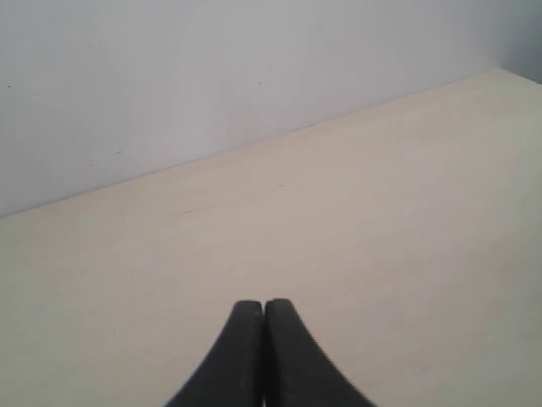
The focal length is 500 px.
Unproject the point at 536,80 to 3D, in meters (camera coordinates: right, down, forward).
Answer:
(0.381, -0.177, 0.733)

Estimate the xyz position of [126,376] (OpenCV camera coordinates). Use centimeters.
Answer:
(-11.2, 13.4, 38.7)

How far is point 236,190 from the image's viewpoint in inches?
23.60

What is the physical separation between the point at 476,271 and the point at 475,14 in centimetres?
41.4

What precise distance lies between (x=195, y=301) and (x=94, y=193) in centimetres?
31.9

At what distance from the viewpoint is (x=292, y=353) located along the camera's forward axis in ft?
0.297

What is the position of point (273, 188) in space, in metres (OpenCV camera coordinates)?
(0.003, -0.017, 0.580)

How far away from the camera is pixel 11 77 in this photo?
60.4cm

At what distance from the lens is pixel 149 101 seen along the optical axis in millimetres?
649

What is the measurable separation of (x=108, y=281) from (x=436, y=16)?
0.518 m

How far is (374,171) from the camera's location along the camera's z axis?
56.0cm

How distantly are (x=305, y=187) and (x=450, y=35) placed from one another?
0.304 meters

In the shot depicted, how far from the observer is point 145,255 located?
20.63 inches

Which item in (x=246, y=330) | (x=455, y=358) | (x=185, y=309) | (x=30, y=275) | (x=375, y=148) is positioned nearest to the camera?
(x=246, y=330)

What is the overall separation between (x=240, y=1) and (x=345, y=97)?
0.194 metres

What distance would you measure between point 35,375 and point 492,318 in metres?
0.358

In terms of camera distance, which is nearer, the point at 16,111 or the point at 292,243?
the point at 292,243

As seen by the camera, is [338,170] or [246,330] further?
[338,170]

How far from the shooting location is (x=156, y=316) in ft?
1.434

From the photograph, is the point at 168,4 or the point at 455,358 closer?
the point at 455,358

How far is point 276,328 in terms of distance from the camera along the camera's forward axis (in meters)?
0.101

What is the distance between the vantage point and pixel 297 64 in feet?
2.151

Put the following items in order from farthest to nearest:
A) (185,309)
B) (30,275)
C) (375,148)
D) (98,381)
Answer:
(375,148) > (30,275) > (185,309) > (98,381)
